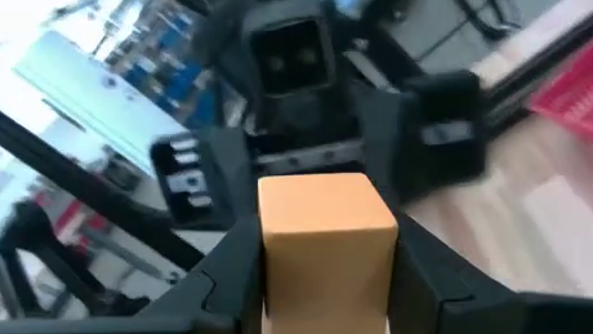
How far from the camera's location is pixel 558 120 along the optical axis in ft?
1.351

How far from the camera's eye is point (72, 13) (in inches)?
144.41

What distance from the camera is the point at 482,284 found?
7.1cm

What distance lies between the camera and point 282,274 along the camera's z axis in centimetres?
8.9

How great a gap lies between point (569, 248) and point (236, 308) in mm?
405

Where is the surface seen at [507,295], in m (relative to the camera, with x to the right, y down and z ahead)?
(0.033, 0.020, 0.068)

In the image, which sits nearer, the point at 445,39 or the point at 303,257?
the point at 303,257

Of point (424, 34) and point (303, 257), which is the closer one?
point (303, 257)

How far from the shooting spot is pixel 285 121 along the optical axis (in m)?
0.237

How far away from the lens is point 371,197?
100mm

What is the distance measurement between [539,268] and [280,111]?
0.969ft

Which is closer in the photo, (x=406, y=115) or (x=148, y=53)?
(x=406, y=115)

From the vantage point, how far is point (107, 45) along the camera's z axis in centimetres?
395.9

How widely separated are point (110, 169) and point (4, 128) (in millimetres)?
3779

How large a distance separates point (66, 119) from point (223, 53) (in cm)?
400.3

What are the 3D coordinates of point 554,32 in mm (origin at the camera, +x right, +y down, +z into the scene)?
(340, -178, 572)

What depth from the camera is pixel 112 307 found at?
785 millimetres

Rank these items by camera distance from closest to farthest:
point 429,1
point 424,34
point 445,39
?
point 445,39 → point 424,34 → point 429,1

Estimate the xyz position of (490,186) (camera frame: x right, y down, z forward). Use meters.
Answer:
(0.219, 0.022, 0.491)

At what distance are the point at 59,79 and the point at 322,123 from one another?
4069 mm

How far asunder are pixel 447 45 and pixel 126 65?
306.5cm

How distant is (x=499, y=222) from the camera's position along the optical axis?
44.9 cm

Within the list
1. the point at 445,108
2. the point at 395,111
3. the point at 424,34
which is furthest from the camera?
the point at 424,34
